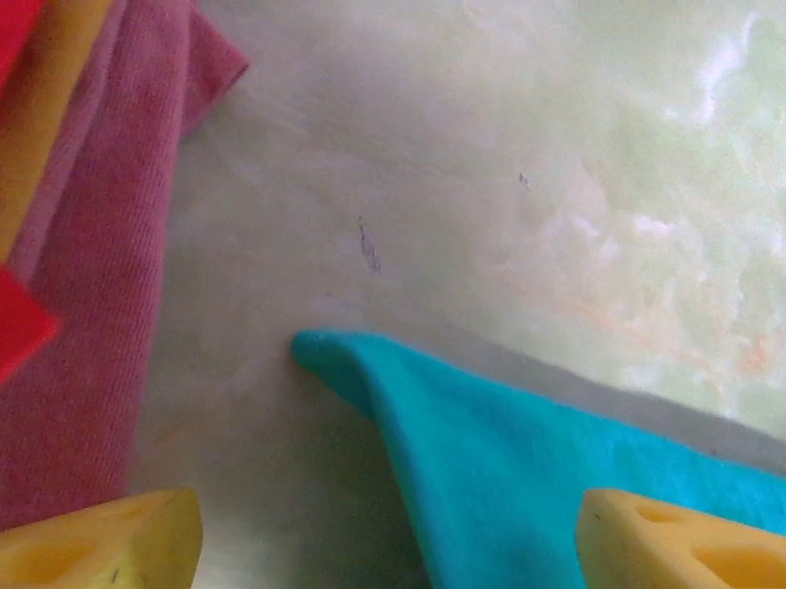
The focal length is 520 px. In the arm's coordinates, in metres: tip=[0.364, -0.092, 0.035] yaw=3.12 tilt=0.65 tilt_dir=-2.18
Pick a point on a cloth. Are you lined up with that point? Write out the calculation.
Cloth: at (45, 451)
Spot straight below the gripper: (350, 455)
Error right in the image ≈ -0.056 m
Error up in the image ≈ 0.008 m
Image right, in the arm's axes = (cos(yaw), sin(yaw)) = (cos(3.12), sin(3.12)) = (-1.000, 0.022)
Image up, in the arm's axes = (-sin(yaw), cos(yaw)) = (-0.022, -1.000)
Move = error right × image right + error up × image up = -0.056 × (-1.000, 0.022) + 0.008 × (-0.022, -1.000) = (0.056, -0.009) m
New position = tip + move = (0.364, -0.092) + (0.056, -0.009) = (0.420, -0.101) m
Distance to move = √(0.056² + (-0.009)²) = 0.057 m
Lined up (within 0.02 m)? 0.057 ≥ 0.02, so no
